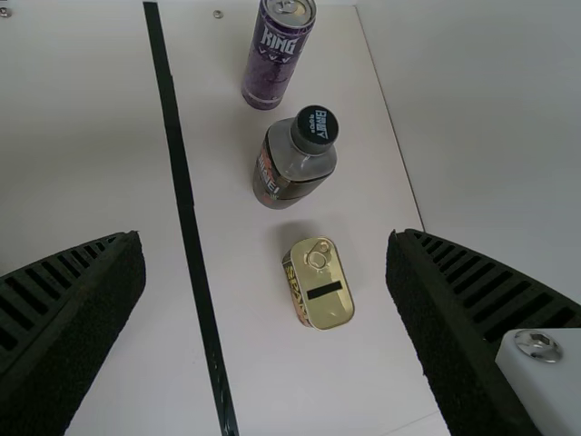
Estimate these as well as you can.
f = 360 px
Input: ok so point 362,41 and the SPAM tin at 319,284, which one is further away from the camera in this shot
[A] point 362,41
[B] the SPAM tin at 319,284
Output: A
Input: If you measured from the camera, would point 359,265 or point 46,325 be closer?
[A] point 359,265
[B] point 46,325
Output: B
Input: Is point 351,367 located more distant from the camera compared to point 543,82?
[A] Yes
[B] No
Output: A
